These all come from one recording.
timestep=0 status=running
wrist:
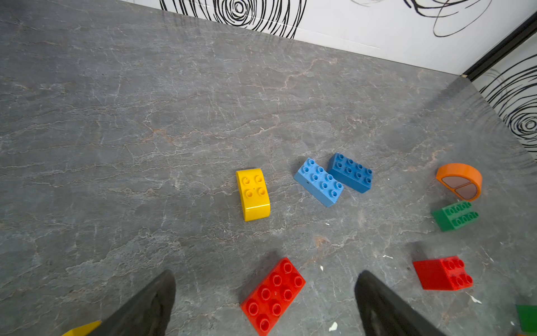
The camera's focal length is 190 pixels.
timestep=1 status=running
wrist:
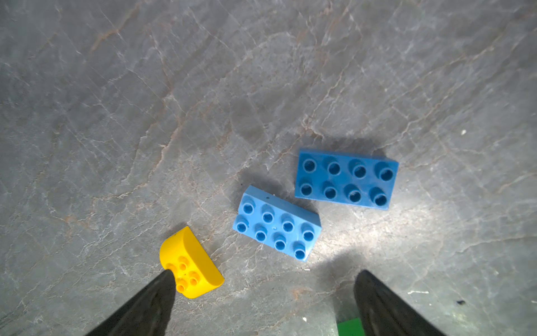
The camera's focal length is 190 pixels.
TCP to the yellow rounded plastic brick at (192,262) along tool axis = 5.2 cm.
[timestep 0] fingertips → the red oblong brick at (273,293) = 11.2 cm.
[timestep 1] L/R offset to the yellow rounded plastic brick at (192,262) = 6.6 cm to the left.
